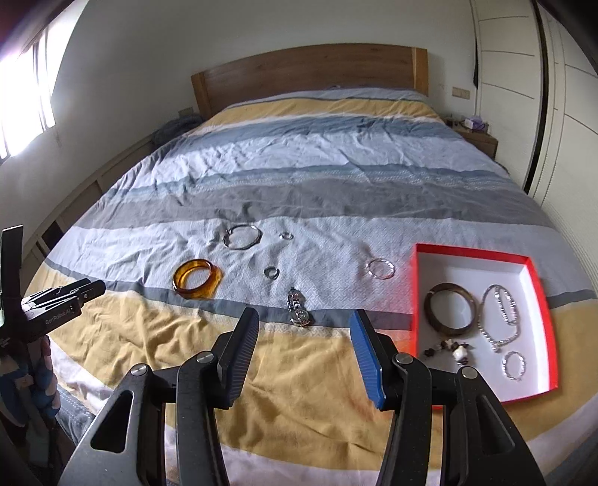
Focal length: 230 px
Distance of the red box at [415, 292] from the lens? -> 23.9 cm, roughly.
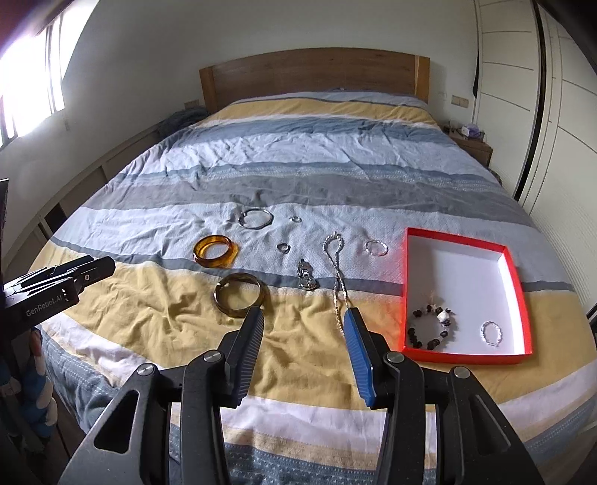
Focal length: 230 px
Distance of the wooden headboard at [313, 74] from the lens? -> 135.1 cm, roughly.
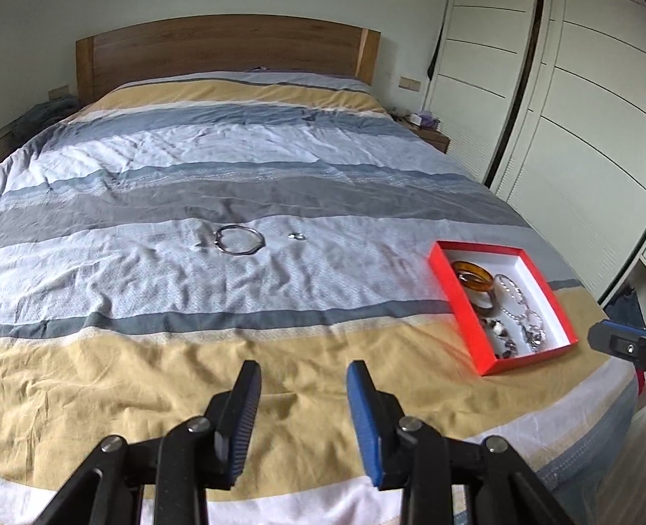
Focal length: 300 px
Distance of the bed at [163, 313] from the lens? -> 28.0 cm, roughly.
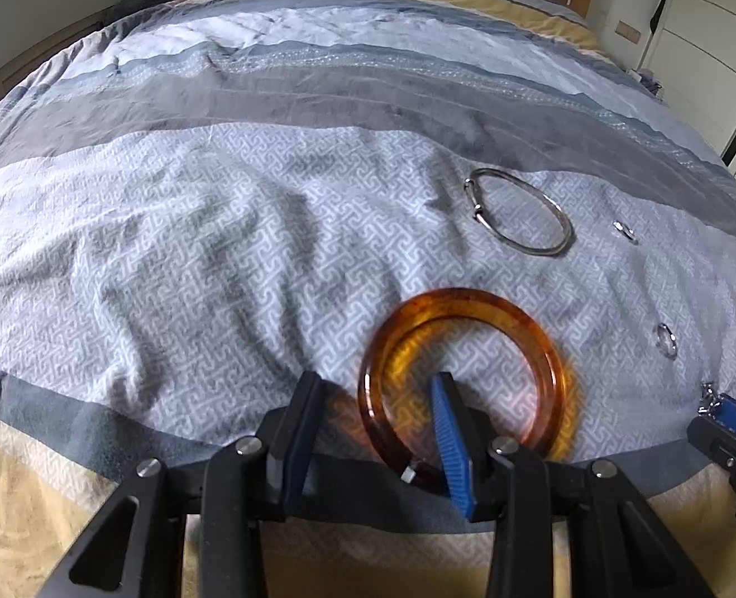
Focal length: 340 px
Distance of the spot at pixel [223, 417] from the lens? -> 9.6 cm, roughly.
